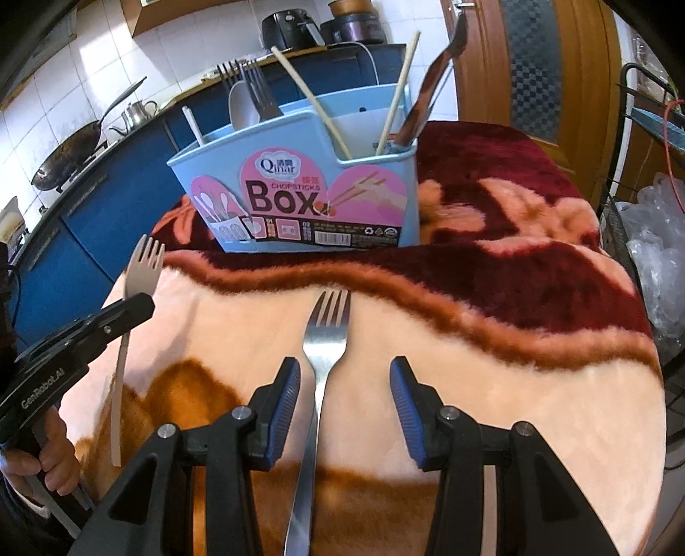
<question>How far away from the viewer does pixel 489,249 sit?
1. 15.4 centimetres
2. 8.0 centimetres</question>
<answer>1</answer>
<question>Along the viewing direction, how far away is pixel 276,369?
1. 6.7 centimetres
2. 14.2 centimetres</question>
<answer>2</answer>
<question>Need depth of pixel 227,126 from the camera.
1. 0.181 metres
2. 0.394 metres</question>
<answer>1</answer>
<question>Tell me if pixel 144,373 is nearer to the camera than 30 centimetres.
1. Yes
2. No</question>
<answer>1</answer>
